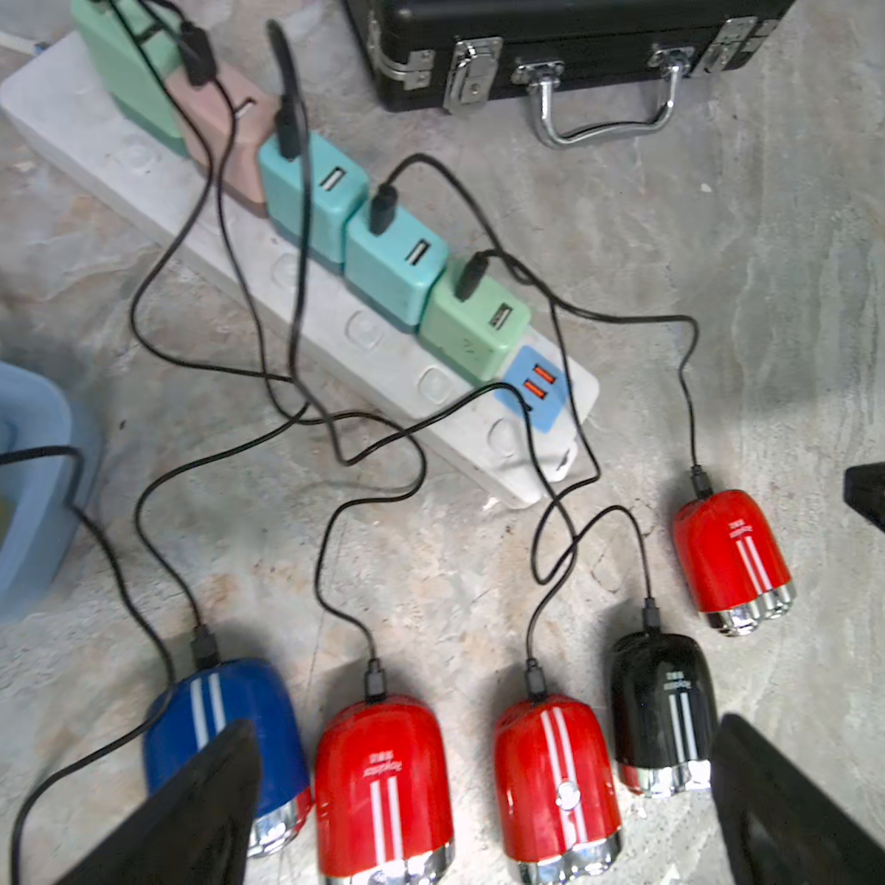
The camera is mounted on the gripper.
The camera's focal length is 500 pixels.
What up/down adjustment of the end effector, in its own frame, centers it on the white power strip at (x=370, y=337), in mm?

up by 26

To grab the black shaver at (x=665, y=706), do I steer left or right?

right

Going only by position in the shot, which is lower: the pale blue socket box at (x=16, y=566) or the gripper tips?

the gripper tips

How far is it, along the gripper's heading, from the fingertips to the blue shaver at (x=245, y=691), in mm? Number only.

76

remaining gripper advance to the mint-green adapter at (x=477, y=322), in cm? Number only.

14.6

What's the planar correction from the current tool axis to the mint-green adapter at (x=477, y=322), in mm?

left by 3 and up by 39

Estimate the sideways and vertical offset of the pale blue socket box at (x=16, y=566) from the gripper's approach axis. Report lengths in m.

left by 0.175 and down by 0.031

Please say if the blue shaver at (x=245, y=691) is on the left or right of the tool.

left

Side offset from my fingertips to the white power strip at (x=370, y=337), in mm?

left by 55

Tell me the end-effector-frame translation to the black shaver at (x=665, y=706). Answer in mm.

right by 87, down by 123 and forward by 99

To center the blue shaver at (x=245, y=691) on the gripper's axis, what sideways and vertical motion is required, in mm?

left by 97 and down by 84

